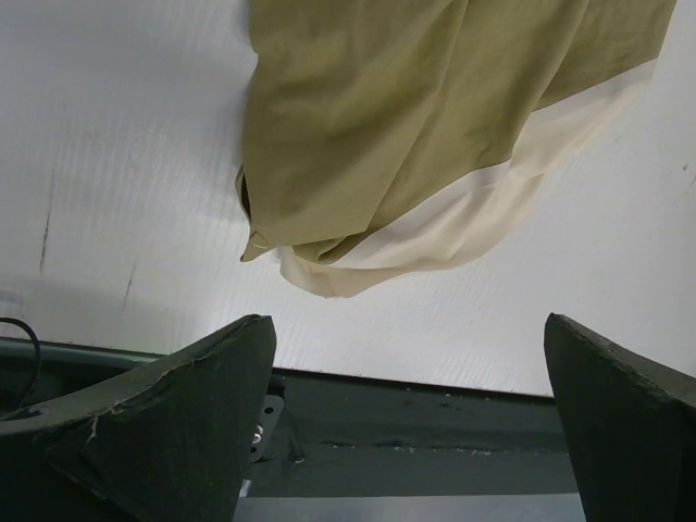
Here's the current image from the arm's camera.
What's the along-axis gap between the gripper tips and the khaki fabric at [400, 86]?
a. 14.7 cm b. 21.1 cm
a.
